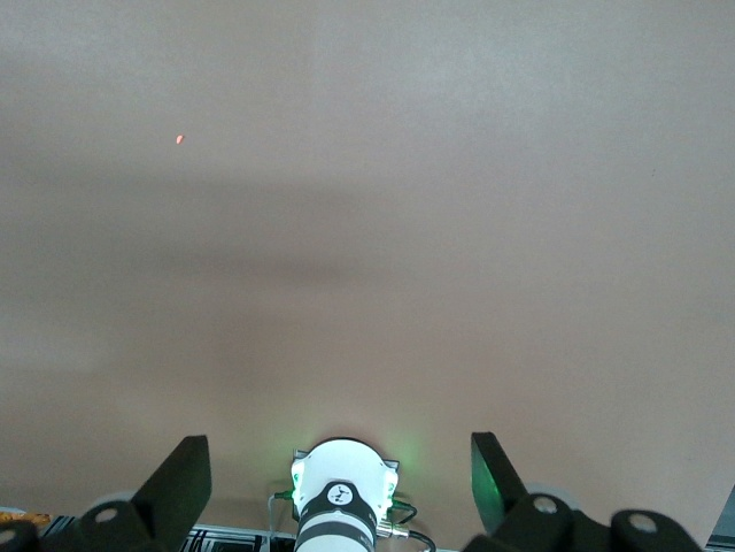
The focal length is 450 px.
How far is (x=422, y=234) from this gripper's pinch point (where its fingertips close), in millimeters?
502

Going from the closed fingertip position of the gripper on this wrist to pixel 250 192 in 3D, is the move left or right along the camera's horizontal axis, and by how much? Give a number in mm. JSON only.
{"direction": "left", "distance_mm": 161}

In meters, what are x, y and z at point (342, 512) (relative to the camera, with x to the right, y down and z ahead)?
(-0.040, 0.341, 0.643)

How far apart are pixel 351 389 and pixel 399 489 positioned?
22.7 cm

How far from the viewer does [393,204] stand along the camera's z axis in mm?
631

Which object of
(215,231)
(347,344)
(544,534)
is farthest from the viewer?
(347,344)

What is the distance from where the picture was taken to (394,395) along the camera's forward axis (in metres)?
0.738

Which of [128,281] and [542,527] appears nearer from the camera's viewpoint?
[542,527]

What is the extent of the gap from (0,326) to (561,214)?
2.986 ft

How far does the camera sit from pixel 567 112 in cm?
57.7

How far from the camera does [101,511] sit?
10.3cm

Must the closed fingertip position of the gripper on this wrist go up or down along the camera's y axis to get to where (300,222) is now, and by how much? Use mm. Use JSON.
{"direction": "up", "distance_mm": 140}

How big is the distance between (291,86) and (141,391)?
22.24 inches

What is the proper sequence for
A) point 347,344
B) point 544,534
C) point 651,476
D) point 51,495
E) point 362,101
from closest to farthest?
point 544,534
point 362,101
point 347,344
point 651,476
point 51,495

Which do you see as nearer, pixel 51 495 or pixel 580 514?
pixel 580 514

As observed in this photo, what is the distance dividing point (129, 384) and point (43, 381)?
6.18 inches

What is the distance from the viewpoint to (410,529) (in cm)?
83.9

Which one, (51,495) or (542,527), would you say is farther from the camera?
(51,495)

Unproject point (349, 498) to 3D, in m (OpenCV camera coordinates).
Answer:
(-0.031, 0.333, 0.669)

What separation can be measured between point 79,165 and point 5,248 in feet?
0.651

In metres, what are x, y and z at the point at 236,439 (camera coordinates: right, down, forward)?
(-0.239, 0.288, 0.788)

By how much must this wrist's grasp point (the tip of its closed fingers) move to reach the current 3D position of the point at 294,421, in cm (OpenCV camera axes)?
(-12.0, 18.8, 60.3)

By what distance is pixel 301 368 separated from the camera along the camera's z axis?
0.730m

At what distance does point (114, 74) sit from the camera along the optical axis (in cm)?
59.3

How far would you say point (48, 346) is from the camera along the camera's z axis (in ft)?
2.447

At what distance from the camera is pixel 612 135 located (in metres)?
0.583

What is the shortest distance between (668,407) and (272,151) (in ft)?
2.426
